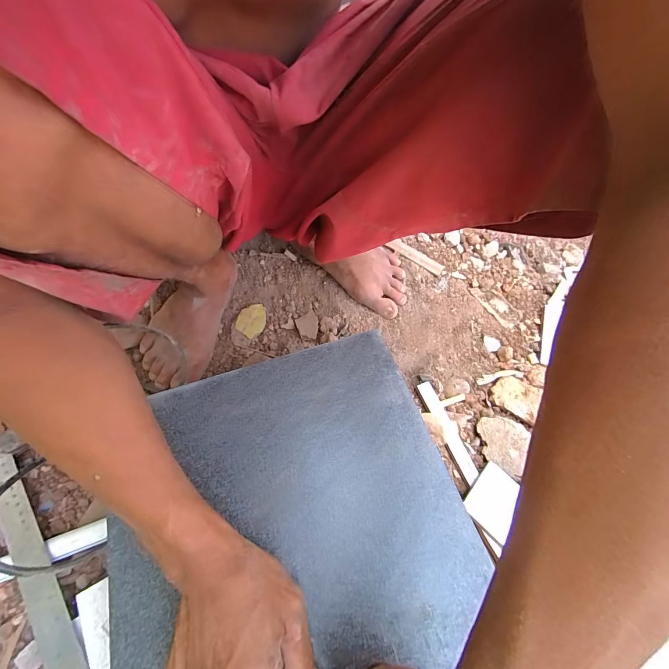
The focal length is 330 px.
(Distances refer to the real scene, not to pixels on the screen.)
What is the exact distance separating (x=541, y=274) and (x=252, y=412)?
52.7cm

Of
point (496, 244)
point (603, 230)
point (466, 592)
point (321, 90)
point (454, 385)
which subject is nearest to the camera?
point (603, 230)

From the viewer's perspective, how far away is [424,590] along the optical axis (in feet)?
0.868

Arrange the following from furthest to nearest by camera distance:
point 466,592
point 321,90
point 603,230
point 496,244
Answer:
point 496,244 > point 466,592 > point 321,90 > point 603,230

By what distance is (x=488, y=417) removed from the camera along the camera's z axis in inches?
16.75

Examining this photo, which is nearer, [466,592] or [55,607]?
[466,592]

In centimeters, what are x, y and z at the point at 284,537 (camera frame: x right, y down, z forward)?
(-4.2, 17.0, 27.7)

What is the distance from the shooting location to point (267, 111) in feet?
0.729

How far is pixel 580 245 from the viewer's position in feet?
1.968

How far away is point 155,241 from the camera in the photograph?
210 mm

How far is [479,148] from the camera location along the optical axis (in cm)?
17.7

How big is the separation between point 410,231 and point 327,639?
1.048 ft

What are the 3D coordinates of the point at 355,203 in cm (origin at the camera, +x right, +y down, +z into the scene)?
(1.5, -9.5, 23.9)

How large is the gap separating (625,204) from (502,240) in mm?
540

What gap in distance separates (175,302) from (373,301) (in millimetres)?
278

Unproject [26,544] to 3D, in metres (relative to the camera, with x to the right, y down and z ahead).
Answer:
(-0.295, 0.201, 0.317)

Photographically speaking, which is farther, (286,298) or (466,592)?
(286,298)

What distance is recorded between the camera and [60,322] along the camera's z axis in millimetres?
220

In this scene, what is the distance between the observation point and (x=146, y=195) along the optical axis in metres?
0.169

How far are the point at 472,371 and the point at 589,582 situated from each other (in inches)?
15.33

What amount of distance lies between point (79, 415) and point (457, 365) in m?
0.423

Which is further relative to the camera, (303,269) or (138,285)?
(303,269)

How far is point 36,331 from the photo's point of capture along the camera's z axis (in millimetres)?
206
